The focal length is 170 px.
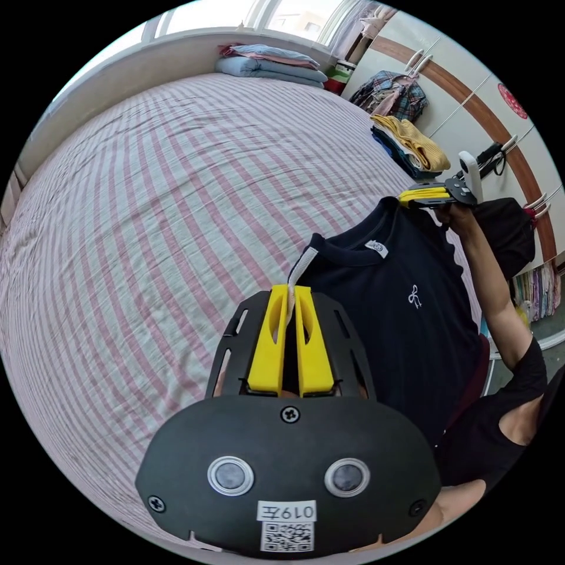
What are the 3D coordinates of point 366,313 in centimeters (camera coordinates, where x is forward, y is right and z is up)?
(19.2, 10.2, -3.4)

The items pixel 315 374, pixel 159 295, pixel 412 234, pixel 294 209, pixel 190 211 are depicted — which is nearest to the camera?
pixel 315 374

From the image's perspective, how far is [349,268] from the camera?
19.9cm

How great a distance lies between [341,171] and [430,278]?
266 mm

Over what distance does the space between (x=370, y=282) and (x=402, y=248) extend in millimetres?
114

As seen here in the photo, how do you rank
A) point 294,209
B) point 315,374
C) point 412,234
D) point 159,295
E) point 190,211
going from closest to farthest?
1. point 315,374
2. point 159,295
3. point 190,211
4. point 294,209
5. point 412,234

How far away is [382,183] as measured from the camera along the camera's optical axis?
0.301 metres

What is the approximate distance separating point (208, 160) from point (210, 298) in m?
0.213

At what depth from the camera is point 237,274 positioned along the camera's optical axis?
173 millimetres

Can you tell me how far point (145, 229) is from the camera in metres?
0.153

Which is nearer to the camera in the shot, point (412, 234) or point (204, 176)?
point (204, 176)

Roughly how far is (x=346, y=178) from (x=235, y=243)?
24.7 cm

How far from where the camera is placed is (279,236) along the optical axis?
193mm

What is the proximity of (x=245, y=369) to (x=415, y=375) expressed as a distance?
28.2 centimetres

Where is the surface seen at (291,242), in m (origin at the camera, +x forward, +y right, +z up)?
(0.195, 0.007, 0.053)

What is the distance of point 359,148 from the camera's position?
326 mm

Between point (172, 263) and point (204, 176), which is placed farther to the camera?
point (204, 176)

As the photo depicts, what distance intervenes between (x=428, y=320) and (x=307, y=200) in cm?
28.3

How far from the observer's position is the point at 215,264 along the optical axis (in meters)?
0.170

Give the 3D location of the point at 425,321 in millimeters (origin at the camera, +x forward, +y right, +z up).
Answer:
(216, 235, -57)

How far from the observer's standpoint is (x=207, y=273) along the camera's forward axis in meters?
0.166

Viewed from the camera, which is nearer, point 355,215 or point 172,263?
point 172,263

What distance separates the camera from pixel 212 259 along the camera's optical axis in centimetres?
17.0
